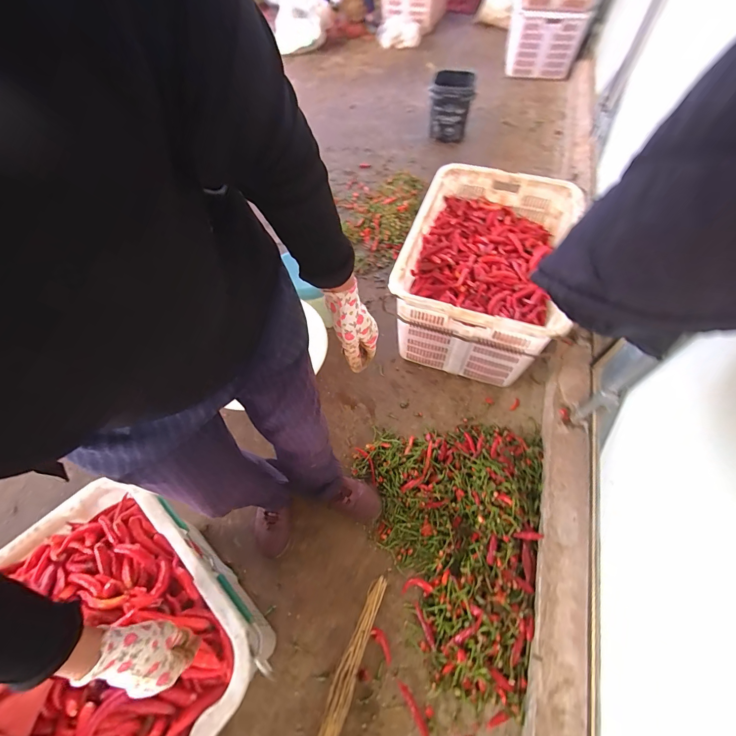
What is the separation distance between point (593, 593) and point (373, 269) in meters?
1.256

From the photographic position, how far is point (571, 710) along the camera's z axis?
68.9cm

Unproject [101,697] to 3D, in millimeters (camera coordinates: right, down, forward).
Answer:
(-381, 472, 506)

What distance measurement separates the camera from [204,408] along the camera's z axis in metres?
0.450

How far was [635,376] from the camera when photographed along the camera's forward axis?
2.717 feet

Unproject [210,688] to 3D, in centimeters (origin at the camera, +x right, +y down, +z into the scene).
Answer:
(-24.6, 50.2, 55.4)

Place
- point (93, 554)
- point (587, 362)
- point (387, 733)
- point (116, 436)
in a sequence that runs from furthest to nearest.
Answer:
point (587, 362)
point (387, 733)
point (93, 554)
point (116, 436)

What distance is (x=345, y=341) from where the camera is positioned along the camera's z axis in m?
0.486

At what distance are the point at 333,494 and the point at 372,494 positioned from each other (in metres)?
0.117

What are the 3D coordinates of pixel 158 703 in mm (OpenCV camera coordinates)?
(-311, 498, 525)

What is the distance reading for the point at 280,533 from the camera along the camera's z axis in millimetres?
939

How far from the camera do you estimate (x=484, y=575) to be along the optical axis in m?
0.865

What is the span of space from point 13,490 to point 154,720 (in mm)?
865

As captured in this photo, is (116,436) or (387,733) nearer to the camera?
(116,436)

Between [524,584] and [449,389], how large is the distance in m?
0.575

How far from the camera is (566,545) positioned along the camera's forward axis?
846 mm

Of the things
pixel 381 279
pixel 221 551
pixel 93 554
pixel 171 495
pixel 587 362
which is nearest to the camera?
pixel 171 495

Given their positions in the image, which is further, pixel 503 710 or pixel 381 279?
pixel 381 279

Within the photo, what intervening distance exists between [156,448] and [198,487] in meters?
0.141

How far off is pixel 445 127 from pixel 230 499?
2.251m

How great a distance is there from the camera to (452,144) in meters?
2.137

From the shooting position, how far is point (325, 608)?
883mm
